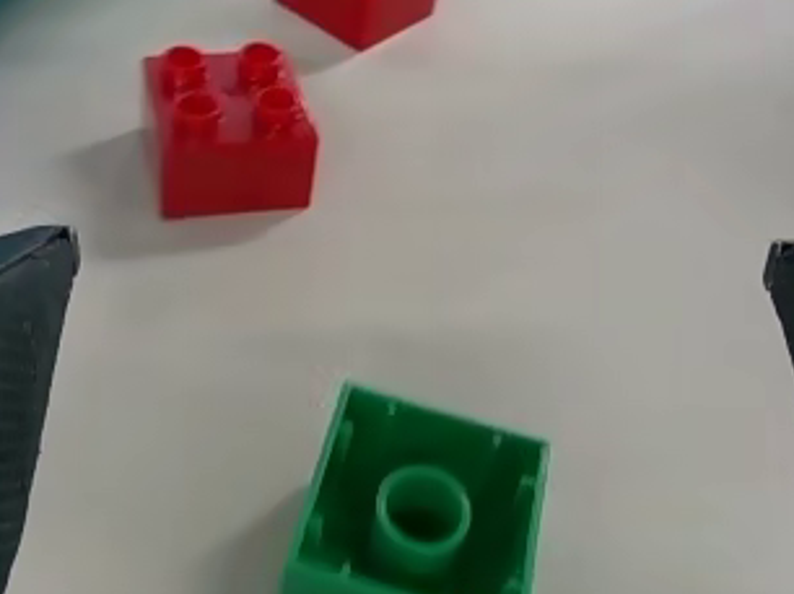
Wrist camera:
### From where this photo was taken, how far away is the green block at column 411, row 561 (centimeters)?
Approximately 13.9 cm.

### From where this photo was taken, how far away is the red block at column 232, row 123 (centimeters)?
Approximately 20.7 cm.

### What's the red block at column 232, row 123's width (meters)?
roughly 0.032 m

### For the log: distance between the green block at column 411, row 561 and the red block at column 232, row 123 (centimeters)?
Roughly 10.0 cm in a straight line.

